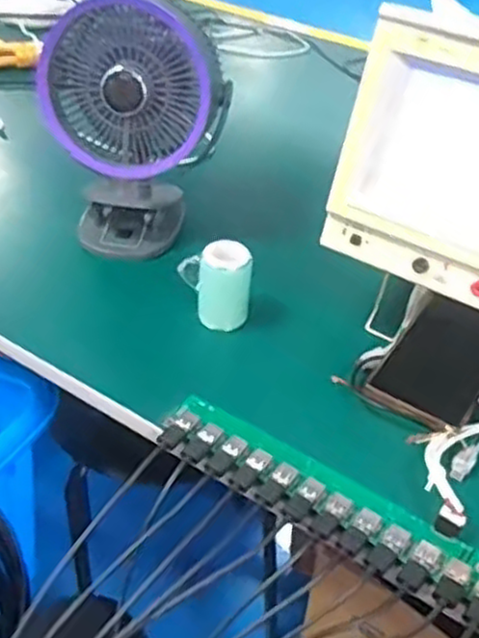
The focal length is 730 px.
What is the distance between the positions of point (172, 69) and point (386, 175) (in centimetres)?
23.2

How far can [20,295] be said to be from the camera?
142.8cm

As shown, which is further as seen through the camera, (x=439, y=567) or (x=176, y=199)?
(x=176, y=199)

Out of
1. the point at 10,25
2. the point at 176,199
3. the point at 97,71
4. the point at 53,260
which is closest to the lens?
the point at 97,71

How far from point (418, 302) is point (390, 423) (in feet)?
0.401

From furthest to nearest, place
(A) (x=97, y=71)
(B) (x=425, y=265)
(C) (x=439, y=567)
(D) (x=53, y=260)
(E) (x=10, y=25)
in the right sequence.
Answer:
(D) (x=53, y=260), (E) (x=10, y=25), (A) (x=97, y=71), (B) (x=425, y=265), (C) (x=439, y=567)

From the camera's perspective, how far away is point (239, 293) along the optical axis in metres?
0.584

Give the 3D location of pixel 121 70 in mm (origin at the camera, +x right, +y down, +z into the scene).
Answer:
(-99, -209, 626)

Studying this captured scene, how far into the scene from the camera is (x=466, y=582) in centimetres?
41.8

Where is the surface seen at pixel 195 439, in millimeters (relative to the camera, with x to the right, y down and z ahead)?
(-30, 81, 492)

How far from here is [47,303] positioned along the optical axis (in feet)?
4.738

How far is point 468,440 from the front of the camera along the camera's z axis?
0.508 metres

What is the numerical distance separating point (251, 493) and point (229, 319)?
17.2 cm

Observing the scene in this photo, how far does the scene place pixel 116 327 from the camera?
57.32 inches

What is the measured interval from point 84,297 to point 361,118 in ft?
3.343

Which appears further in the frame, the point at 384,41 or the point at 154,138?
the point at 154,138

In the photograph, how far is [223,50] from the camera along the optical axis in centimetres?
122.3

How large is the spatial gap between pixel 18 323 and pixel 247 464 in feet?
3.503

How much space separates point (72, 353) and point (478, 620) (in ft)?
3.862

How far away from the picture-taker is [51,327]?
145.8 cm

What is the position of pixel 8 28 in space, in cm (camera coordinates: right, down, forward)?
(-37.7, -47.4, 121.7)

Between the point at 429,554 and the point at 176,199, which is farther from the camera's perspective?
the point at 176,199

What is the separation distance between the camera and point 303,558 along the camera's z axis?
0.428 meters
